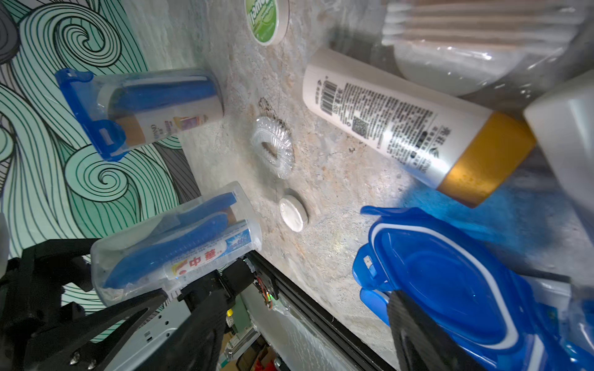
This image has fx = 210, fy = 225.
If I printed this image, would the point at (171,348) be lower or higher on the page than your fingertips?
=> lower
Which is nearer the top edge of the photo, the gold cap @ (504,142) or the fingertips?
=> the gold cap @ (504,142)
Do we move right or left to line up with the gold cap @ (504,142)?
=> right
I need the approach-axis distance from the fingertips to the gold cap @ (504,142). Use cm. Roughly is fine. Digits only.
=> 2
